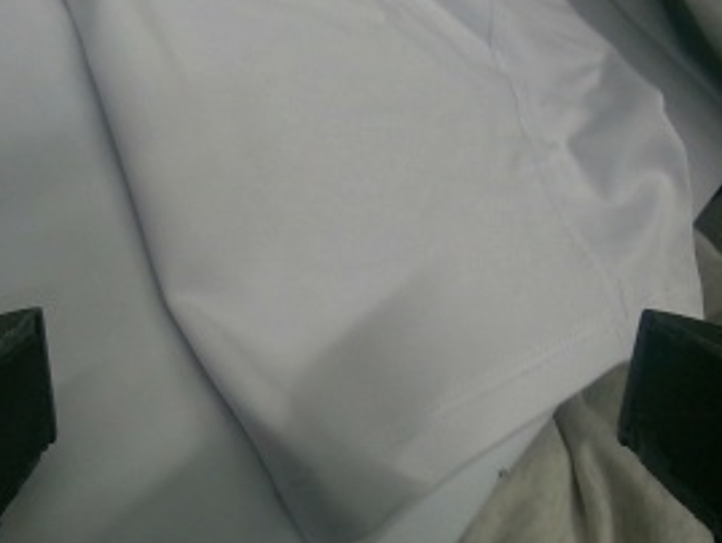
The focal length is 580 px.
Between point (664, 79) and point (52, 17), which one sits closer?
point (52, 17)

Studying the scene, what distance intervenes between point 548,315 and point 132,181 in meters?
0.119

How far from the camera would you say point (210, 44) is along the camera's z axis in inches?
5.82

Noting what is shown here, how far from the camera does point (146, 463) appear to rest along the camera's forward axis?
103mm

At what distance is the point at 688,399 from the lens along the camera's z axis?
8.5cm

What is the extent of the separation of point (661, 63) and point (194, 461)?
0.268 m

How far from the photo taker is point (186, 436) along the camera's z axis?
4.27 inches

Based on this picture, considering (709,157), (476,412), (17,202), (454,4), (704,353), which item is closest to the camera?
(704,353)

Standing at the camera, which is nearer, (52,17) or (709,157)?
(52,17)

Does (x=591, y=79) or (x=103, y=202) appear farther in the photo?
(x=591, y=79)

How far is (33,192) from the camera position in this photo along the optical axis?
0.110 metres

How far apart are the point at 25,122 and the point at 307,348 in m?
0.077

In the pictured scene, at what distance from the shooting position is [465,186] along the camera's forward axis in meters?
0.177

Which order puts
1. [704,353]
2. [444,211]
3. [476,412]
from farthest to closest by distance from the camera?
[444,211]
[476,412]
[704,353]

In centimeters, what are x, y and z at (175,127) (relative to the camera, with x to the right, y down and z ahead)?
(-4.3, -3.4, 13.3)

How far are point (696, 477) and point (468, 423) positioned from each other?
0.065 m

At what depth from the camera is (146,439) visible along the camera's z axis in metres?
0.104

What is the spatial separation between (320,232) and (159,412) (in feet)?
0.193

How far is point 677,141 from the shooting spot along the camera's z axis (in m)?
0.214

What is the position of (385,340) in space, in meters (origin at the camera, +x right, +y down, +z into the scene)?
(0.005, 0.016, 0.141)

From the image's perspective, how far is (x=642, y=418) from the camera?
0.092m

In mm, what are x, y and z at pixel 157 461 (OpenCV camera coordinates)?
(-38, 35, 104)

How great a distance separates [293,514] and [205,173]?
77 mm
